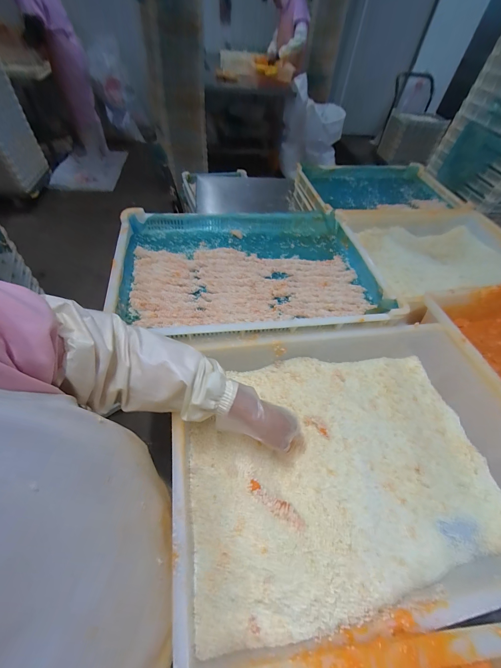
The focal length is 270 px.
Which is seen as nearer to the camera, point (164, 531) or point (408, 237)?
point (164, 531)

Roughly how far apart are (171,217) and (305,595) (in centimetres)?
78.0

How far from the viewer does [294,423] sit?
16.93 inches

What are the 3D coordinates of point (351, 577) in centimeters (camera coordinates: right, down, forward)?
(13.1, 31.6, 34.6)

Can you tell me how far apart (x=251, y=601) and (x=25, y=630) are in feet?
0.91

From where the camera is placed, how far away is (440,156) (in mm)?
1805

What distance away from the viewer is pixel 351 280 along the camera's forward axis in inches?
26.04

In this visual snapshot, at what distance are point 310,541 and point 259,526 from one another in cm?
8.1

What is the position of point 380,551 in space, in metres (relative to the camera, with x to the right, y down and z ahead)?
(0.189, 0.314, 0.386)

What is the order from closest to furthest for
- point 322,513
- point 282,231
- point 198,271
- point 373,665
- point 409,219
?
point 373,665
point 322,513
point 198,271
point 282,231
point 409,219

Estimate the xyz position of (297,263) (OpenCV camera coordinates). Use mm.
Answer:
(117, -175, 662)

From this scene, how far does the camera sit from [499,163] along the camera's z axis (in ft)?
4.78

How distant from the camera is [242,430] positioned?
396 mm

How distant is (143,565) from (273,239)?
711 millimetres

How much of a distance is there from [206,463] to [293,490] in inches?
6.16

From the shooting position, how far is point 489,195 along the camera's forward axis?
1495 millimetres

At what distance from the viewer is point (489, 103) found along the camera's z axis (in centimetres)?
152.8

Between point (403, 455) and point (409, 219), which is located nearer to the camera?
point (403, 455)

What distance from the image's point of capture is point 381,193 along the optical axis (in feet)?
3.77

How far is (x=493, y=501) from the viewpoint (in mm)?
487

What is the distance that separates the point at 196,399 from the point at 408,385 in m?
0.51

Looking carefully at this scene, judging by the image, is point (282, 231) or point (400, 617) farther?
point (282, 231)

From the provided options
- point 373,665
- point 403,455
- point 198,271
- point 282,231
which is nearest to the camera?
point 373,665
